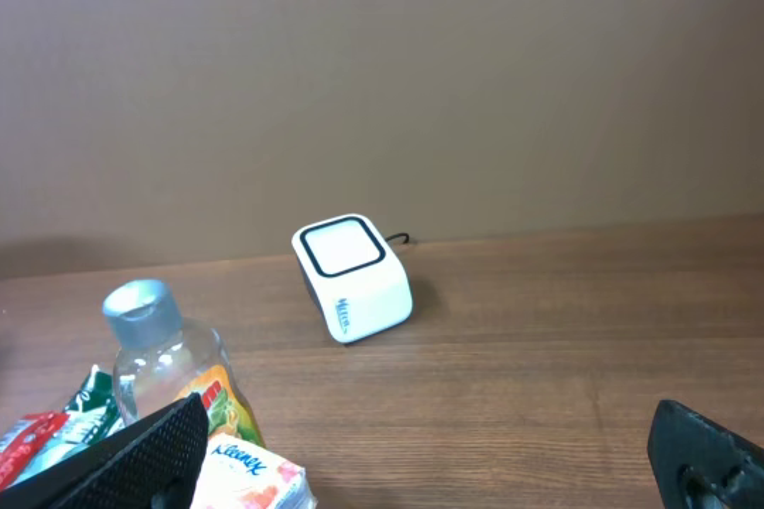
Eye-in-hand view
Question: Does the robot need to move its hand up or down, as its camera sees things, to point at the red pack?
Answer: Down from the camera's view.

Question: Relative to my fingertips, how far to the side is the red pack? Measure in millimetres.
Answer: Just about 290 millimeters left.

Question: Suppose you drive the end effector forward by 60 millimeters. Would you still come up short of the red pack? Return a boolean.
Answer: True

